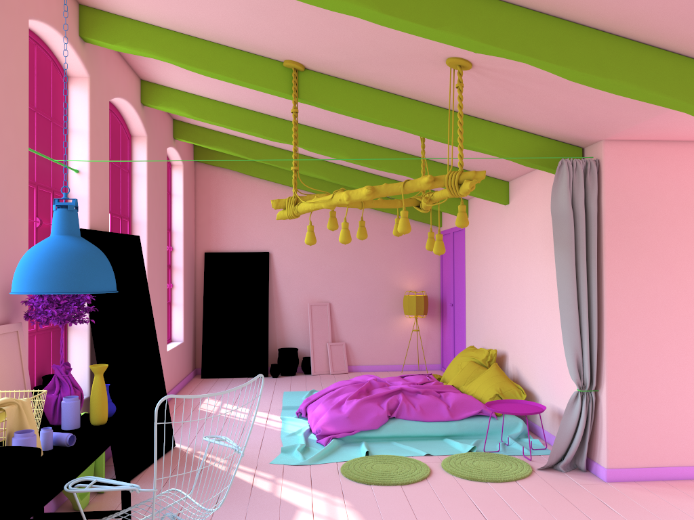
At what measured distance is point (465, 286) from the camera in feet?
31.1

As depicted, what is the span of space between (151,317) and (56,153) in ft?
6.16

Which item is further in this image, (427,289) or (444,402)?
(427,289)

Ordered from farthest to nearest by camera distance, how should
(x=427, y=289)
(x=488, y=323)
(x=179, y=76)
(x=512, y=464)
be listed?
(x=427, y=289) > (x=488, y=323) > (x=179, y=76) > (x=512, y=464)

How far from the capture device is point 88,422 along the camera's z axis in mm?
4001

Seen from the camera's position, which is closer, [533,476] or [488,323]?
[533,476]

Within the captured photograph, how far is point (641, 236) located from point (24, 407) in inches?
189

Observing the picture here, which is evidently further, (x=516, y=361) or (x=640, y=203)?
(x=516, y=361)

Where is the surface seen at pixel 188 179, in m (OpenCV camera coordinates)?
(-2.69, -1.48, 10.23)

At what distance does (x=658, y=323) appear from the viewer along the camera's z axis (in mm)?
5184

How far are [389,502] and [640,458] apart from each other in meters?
2.24

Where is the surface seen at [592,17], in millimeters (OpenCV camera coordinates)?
(1352, -1376, 3309)

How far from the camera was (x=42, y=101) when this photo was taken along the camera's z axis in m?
4.94

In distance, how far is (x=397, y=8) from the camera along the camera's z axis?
10.9ft

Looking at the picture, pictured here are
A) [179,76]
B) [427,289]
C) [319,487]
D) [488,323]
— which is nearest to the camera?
[319,487]

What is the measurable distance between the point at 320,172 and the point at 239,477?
5.09 meters

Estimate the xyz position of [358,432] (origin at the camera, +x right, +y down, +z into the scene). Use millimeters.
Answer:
(126, 1762, 6373)

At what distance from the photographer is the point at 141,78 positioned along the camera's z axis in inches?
281

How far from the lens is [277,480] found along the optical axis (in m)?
5.21

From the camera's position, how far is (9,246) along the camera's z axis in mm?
3907

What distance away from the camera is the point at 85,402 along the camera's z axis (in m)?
5.27

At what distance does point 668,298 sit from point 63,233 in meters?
4.75

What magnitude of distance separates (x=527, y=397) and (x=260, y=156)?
5117 millimetres
